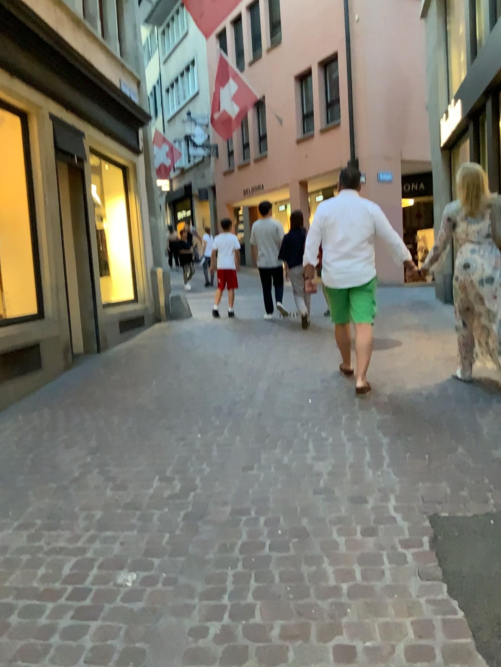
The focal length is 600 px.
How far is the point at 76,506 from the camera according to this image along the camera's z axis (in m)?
3.10

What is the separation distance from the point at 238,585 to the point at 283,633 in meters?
0.34

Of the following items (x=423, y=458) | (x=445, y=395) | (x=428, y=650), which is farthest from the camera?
(x=445, y=395)

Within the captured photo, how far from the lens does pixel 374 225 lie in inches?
185

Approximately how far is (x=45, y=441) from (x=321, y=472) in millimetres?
1962

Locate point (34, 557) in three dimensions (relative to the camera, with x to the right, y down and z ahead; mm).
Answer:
(-937, 971, 2618)

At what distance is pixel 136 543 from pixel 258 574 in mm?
628

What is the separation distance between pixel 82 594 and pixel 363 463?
66.8 inches

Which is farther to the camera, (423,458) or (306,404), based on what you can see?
(306,404)

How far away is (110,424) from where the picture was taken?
4445 mm

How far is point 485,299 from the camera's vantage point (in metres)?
4.44

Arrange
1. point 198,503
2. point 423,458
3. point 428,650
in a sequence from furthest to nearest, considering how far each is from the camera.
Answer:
point 423,458
point 198,503
point 428,650

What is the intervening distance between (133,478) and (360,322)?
2.32 metres

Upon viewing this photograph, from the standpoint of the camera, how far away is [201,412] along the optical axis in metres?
4.62

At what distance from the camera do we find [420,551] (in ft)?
8.01

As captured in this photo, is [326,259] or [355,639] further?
[326,259]

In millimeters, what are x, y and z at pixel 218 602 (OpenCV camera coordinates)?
(-116, 982, 2205)

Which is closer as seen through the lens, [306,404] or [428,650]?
[428,650]

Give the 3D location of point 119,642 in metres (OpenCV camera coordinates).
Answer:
(-0.44, 1.04, 2.03)

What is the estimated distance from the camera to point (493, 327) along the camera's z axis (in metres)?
4.43

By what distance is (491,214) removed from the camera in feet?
14.3

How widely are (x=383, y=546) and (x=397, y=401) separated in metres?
2.11

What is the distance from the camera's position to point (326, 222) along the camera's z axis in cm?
471
